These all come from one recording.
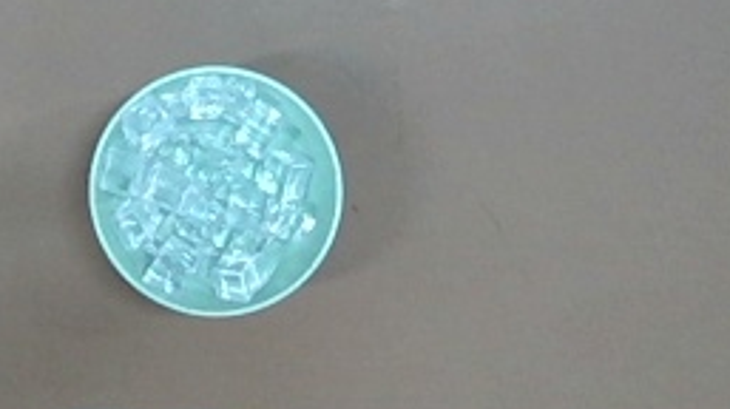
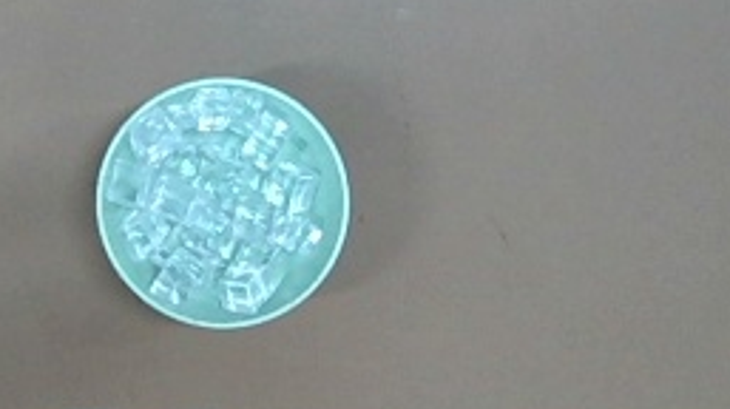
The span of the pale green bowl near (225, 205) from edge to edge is 135 millimetres.
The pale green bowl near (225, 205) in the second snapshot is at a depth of 603 millimetres.
